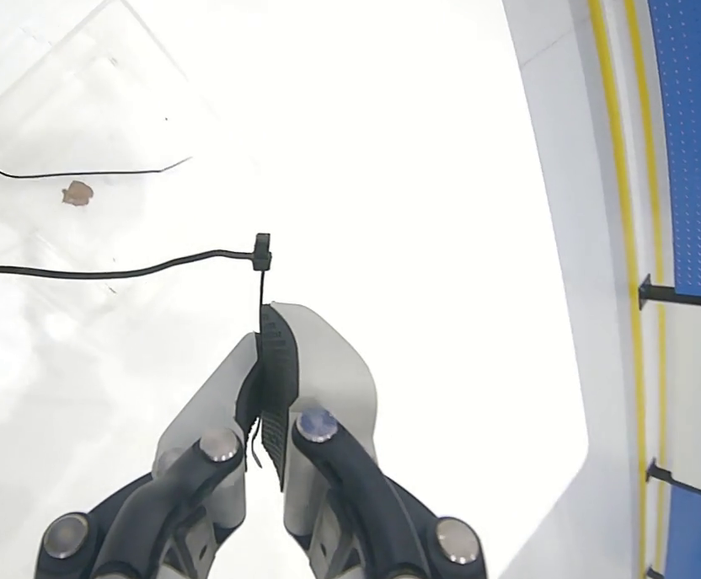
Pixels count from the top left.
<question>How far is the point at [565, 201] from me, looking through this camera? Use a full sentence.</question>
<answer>The camera sees the point at [565, 201] at a depth of 67.8 in.</answer>
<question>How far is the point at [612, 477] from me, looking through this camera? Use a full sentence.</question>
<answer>The camera sees the point at [612, 477] at a depth of 95.6 in.</answer>
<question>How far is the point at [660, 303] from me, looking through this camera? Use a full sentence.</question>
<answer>The camera sees the point at [660, 303] at a depth of 93.4 in.</answer>
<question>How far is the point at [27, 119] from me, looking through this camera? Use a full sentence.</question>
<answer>The camera sees the point at [27, 119] at a depth of 6.4 in.</answer>
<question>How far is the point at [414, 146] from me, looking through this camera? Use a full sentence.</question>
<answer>The camera sees the point at [414, 146] at a depth of 12.7 in.</answer>
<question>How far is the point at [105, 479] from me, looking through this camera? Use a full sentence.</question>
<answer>The camera sees the point at [105, 479] at a depth of 7.9 in.</answer>
